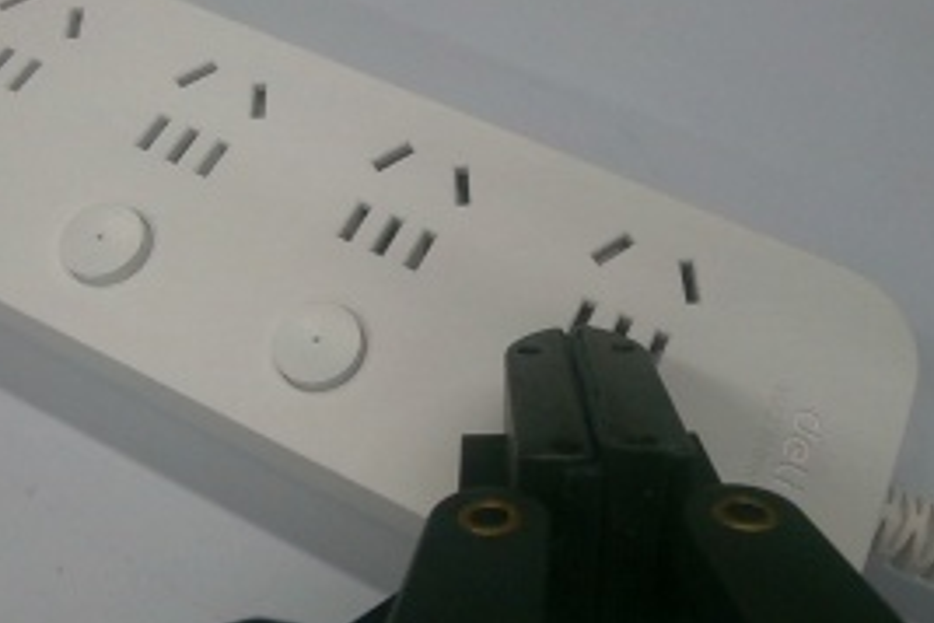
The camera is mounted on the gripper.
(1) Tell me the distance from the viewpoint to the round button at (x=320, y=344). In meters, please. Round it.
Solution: That's 0.12 m.
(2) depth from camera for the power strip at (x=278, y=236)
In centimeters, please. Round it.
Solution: 13 cm from the camera.
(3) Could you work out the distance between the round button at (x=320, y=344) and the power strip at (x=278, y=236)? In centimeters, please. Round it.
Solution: Approximately 2 cm.
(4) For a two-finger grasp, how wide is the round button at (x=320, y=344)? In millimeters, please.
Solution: Around 14 mm across.
